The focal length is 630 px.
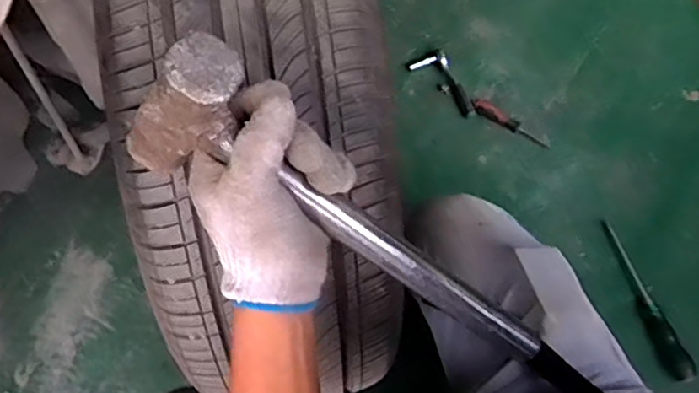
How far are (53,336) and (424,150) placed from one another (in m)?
0.689

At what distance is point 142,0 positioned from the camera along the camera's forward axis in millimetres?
438

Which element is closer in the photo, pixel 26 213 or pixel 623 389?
pixel 623 389

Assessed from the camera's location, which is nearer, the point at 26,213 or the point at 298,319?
the point at 298,319

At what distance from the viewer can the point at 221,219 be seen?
372 millimetres

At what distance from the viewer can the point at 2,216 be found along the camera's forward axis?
1069 millimetres

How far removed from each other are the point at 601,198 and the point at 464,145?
24.3 cm

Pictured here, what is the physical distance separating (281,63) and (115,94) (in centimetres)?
12.0

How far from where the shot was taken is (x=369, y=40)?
460mm

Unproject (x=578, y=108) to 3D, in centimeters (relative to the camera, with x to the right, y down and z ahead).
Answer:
(40.0, -15.4, 109.7)

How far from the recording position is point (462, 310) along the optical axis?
1.421 ft

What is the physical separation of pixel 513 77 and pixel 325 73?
0.763 meters

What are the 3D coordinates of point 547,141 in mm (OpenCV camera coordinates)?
(340, -95, 1077)

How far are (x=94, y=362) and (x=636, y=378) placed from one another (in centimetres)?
77.6

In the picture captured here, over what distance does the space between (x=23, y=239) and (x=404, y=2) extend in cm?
78.8

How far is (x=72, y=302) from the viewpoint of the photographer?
1.022 metres

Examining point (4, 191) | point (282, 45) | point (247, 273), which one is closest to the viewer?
point (247, 273)

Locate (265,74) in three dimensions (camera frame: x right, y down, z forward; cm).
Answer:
(-5.9, -8.5, 43.7)

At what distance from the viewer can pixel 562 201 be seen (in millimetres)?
1034

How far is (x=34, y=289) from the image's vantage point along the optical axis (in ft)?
3.382

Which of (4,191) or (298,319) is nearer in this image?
(298,319)

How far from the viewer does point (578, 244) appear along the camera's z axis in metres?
1.009

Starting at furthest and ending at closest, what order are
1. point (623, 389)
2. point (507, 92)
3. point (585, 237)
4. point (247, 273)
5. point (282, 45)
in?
point (507, 92) → point (585, 237) → point (623, 389) → point (282, 45) → point (247, 273)
